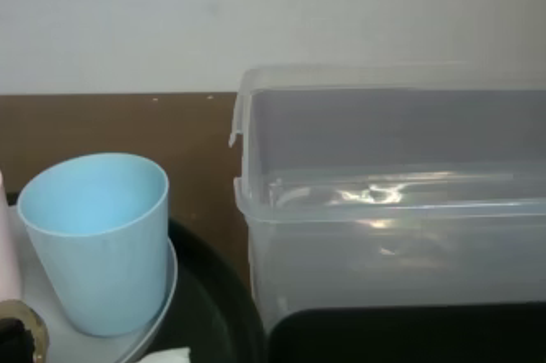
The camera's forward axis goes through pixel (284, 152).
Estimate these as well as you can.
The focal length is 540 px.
Using the camera axes x right, y down, z forward, what are the x, y, z coordinates of the light-blue cup in inches?

(-4.5, 1.2, 12.6)

